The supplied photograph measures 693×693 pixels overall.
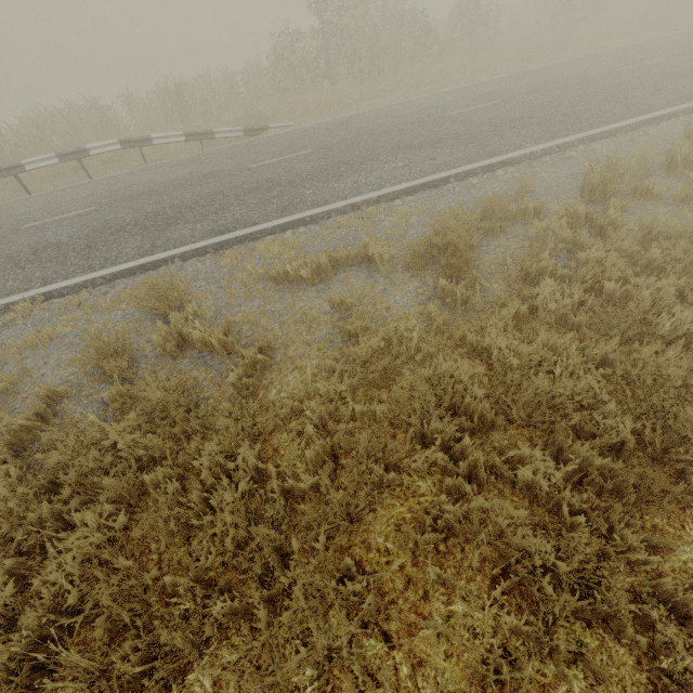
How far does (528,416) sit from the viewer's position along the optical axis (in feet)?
11.1

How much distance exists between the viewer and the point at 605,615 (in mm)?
2289

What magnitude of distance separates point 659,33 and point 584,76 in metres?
8.54

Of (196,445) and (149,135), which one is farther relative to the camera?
(149,135)

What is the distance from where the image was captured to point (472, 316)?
462 cm

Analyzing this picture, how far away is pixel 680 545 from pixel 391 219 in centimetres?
576

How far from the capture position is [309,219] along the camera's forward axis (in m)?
6.96

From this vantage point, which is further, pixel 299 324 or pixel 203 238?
pixel 203 238

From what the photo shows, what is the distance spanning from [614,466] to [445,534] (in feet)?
4.73

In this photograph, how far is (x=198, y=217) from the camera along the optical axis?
7.56m

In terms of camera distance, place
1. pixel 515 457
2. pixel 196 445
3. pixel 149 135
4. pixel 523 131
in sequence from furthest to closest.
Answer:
pixel 149 135, pixel 523 131, pixel 196 445, pixel 515 457

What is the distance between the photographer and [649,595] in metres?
2.45

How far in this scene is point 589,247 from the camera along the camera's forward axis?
189 inches

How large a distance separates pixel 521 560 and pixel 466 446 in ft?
2.98

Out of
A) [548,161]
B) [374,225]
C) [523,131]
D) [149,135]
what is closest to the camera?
[374,225]

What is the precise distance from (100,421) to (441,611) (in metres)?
3.94

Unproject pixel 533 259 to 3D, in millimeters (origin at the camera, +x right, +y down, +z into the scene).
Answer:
(2584, -1206, 4793)

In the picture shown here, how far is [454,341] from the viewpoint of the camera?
4410mm

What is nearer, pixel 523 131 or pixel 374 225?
pixel 374 225

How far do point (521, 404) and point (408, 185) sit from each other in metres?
5.73

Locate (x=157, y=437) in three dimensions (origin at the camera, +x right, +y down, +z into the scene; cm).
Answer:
(-204, 99, 375)

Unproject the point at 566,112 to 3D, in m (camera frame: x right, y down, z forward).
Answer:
(5.62, -5.98, 8.84)
